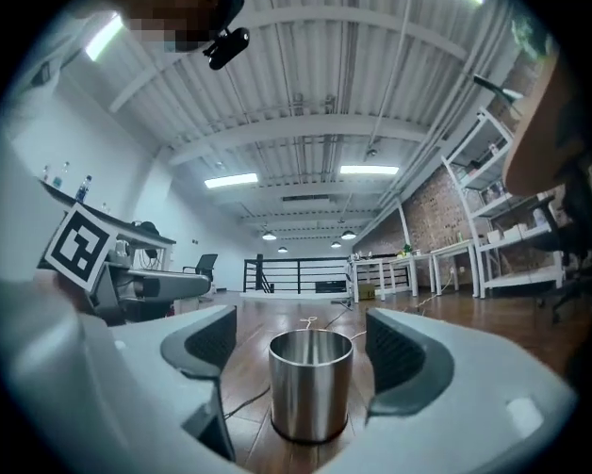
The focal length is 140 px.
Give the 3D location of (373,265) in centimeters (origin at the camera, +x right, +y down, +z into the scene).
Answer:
(150.2, 54.8, 251.8)

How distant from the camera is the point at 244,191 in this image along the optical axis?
3884mm

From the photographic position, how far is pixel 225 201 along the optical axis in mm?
3930

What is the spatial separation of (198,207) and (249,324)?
359.9 centimetres

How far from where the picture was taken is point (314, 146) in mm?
2560

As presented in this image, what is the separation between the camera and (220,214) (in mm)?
4472

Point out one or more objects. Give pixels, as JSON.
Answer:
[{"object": "wastebasket", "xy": [312, 386]}]

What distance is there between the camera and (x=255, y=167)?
3.09m

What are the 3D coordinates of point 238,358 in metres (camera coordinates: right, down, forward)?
(-0.327, 0.692, 0.632)

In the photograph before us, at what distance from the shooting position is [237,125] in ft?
6.68

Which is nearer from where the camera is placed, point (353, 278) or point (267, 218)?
point (353, 278)

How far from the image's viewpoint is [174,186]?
8.866 feet

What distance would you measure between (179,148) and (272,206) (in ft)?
10.81

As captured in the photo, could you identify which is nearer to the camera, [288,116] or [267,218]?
[288,116]

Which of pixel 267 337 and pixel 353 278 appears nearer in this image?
pixel 267 337

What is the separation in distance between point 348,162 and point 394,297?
303.4cm

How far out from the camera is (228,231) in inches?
193.28

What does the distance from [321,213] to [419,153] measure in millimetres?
3771
